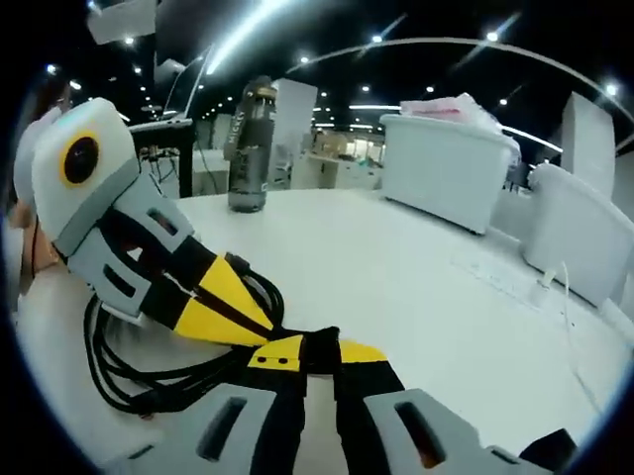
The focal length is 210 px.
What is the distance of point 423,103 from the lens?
1.706 feet

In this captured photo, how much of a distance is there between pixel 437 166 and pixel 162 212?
0.600 metres

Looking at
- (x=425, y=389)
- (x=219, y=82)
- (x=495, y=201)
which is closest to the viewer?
(x=425, y=389)

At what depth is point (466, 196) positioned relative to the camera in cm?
46.3

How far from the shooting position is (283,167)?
4.342 m

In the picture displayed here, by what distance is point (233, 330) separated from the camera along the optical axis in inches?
3.63

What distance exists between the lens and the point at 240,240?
0.250 m

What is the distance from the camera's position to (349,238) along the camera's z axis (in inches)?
12.21

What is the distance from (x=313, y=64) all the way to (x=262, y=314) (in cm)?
478.4

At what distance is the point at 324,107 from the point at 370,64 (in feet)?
6.617

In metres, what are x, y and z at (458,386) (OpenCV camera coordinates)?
(0.091, 0.103, 0.096)

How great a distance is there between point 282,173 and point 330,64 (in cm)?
262.4

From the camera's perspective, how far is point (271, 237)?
0.898ft

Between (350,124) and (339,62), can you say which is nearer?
(339,62)

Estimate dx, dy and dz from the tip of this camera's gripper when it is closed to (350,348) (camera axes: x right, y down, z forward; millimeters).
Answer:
(0, -2, -36)

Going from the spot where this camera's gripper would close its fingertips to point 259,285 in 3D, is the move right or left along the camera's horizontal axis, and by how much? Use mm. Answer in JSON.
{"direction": "left", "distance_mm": 68}

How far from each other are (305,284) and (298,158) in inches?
148.26

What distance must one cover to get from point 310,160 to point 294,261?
3.642 meters

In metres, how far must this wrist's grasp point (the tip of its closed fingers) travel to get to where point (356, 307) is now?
0.047

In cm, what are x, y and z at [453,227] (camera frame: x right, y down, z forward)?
(34.4, -3.1, 49.7)

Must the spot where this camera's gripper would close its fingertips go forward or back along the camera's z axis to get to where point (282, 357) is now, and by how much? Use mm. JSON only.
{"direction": "back", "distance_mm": 48}

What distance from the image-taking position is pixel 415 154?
0.538 metres

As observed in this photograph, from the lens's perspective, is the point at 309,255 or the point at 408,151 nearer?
the point at 309,255

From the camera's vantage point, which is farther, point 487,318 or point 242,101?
point 242,101

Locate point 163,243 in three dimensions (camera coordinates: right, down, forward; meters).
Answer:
(-0.093, 0.003, 0.093)

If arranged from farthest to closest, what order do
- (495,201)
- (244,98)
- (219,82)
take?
(219,82) → (495,201) → (244,98)

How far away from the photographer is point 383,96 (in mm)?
4015
